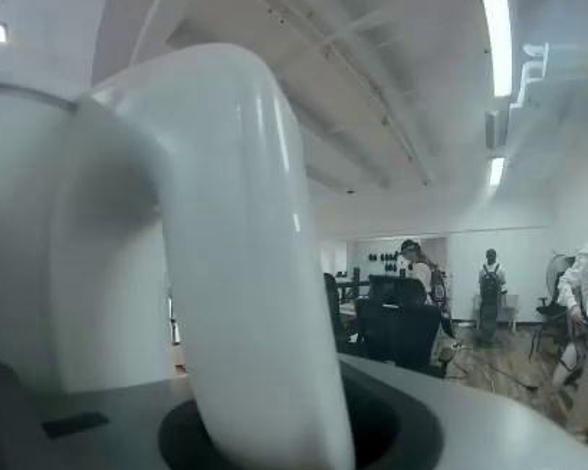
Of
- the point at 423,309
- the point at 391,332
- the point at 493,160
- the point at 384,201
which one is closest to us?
the point at 423,309

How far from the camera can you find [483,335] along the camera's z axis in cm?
286.0

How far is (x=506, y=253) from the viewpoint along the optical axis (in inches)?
135.08

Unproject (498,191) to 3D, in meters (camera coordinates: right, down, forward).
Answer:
(4.605, -1.036, 3.692)

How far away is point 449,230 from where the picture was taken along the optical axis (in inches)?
173.61

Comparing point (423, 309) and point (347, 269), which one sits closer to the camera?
point (423, 309)

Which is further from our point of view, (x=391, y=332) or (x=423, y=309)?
(x=391, y=332)

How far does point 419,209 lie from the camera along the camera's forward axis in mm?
4973

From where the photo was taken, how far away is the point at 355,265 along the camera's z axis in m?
6.073

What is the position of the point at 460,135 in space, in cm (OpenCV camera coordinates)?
(281.7, -174.3, 293.1)

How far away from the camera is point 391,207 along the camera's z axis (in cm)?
543.5

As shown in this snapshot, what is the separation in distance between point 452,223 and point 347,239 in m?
2.839

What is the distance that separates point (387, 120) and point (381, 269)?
3.902 metres

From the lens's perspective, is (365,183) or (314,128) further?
(365,183)

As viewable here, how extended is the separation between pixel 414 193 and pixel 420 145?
6.335 ft

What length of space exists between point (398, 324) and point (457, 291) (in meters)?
4.408

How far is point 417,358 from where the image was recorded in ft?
3.415

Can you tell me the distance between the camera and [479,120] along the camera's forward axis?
2.427 metres

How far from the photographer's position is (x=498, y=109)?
1.507 metres

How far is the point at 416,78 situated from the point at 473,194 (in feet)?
11.434

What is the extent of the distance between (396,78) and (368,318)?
280.2 cm

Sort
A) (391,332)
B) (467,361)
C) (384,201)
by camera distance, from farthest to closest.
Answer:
(384,201) → (467,361) → (391,332)

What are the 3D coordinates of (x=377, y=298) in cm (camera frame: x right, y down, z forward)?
(48.6, 37.1, 118.0)
